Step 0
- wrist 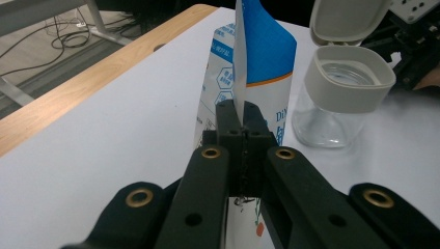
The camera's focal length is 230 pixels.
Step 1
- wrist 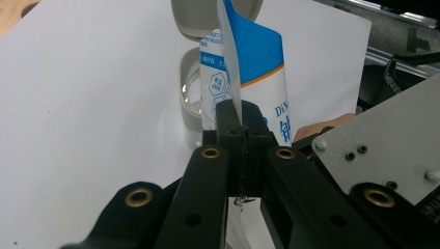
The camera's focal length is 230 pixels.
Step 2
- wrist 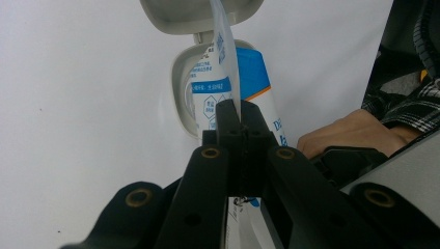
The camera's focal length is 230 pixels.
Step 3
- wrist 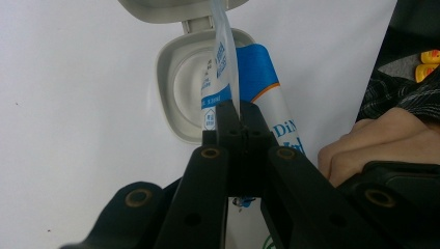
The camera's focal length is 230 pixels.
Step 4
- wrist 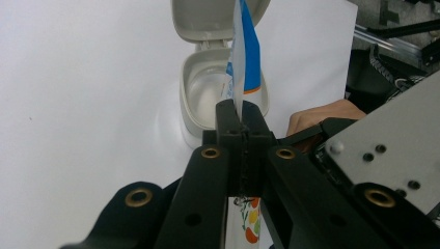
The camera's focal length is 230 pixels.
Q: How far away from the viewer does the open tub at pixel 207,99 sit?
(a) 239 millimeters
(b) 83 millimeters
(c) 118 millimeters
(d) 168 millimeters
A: (a) 239 millimeters
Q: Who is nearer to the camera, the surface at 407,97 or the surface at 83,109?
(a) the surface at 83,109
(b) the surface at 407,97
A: (b) the surface at 407,97
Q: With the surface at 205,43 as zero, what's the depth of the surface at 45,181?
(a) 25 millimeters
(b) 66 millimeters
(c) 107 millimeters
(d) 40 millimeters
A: (d) 40 millimeters
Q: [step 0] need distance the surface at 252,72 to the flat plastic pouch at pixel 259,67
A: 4 millimeters
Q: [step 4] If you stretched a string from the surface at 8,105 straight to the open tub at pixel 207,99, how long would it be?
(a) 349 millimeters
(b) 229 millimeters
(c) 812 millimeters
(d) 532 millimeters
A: (b) 229 millimeters
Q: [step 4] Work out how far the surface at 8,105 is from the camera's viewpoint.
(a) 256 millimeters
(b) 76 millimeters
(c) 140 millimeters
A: (a) 256 millimeters
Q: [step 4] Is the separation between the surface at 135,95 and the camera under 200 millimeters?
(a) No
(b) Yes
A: (a) No
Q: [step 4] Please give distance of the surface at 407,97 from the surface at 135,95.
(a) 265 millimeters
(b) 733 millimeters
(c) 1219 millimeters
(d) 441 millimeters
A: (a) 265 millimeters
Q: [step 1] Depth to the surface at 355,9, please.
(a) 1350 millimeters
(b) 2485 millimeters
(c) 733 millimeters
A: (a) 1350 millimeters
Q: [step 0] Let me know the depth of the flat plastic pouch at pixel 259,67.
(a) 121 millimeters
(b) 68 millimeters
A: (a) 121 millimeters
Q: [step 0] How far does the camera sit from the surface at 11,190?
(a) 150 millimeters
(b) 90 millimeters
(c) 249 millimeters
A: (c) 249 millimeters
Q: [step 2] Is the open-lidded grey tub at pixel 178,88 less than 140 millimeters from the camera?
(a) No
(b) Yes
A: (a) No
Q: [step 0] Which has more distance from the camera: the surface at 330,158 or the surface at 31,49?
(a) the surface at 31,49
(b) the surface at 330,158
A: (a) the surface at 31,49
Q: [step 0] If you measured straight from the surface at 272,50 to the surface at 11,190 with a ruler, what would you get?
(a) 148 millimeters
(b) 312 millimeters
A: (b) 312 millimeters
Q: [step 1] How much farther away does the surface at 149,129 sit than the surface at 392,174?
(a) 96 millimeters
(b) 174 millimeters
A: (b) 174 millimeters
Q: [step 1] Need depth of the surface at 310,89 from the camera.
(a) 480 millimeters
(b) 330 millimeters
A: (b) 330 millimeters
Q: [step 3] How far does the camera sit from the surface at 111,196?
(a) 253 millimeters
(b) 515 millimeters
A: (a) 253 millimeters
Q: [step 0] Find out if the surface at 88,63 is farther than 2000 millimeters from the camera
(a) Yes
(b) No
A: (b) No
